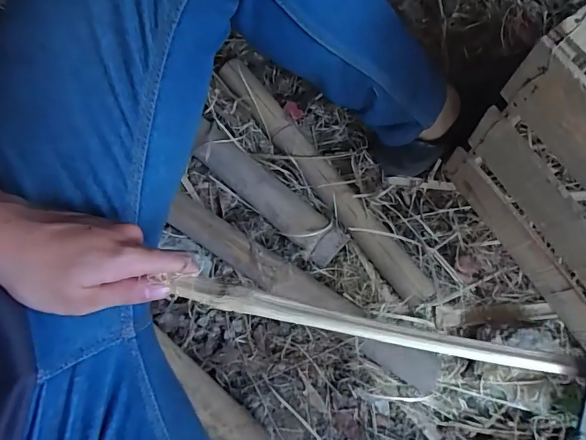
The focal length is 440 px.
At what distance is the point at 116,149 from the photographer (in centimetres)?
37.5

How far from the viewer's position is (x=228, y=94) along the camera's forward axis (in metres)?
0.669

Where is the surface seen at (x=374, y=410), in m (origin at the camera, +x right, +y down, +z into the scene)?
(0.106, 0.241, 0.579)

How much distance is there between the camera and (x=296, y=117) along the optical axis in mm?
691

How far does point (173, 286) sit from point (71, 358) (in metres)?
0.109

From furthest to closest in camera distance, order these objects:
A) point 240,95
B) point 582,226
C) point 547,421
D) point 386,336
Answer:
point 240,95, point 547,421, point 582,226, point 386,336

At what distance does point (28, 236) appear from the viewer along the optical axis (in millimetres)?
329

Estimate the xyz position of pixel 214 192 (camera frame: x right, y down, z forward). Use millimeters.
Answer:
(-115, -42, 667)

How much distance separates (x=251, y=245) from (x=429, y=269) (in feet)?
0.824

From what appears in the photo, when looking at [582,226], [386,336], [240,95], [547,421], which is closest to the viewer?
[386,336]

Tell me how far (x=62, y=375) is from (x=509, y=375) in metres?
0.491

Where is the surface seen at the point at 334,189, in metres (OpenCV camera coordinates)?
(0.060, -0.045, 0.629)

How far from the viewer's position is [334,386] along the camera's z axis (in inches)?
23.06

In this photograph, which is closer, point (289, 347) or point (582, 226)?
point (582, 226)

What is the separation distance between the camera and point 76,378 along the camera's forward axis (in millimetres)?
393

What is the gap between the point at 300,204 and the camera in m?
0.626

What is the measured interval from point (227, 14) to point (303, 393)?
466 millimetres

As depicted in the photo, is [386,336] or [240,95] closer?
[386,336]

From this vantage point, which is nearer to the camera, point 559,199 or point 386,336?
point 386,336

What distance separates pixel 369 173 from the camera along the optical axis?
646mm

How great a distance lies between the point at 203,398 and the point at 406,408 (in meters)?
0.253

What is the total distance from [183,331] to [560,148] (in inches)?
19.95

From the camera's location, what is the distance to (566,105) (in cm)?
34.2
